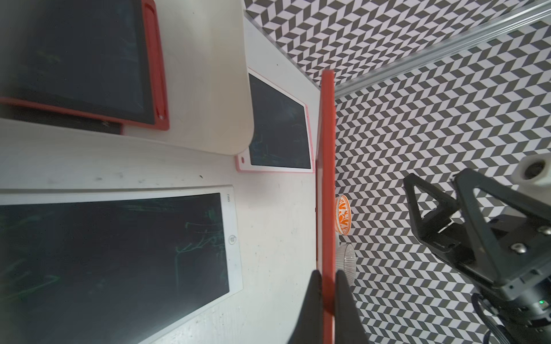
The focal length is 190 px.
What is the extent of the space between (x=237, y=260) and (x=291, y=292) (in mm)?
270

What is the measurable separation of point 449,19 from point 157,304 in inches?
31.67

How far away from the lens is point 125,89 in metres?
0.188

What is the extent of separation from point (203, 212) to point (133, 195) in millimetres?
86

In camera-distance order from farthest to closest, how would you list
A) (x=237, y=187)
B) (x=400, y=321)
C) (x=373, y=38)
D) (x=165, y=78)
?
(x=400, y=321) > (x=373, y=38) > (x=237, y=187) > (x=165, y=78)

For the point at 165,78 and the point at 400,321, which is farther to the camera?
the point at 400,321

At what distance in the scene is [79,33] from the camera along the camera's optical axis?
16.3cm

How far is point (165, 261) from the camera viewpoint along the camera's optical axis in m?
0.224

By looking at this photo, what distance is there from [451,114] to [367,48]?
31.7 cm

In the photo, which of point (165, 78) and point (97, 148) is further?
point (165, 78)

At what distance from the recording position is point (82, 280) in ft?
0.552

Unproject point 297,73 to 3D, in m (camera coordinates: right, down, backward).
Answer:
(0.048, -0.313, -0.628)

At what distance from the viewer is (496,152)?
52.9 centimetres

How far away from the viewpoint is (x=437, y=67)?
1.968ft

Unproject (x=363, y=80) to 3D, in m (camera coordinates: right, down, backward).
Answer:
(0.290, -0.323, -0.695)

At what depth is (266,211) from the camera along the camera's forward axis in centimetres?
38.8

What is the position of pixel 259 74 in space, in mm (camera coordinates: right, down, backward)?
(-55, -219, -444)

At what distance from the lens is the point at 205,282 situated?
10.29 inches

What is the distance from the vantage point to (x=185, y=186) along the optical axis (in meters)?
0.254

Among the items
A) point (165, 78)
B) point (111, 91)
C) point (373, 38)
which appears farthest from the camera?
point (373, 38)

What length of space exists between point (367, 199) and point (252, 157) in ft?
1.789

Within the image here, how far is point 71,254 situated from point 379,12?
2.204 feet

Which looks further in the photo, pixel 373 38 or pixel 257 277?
pixel 373 38
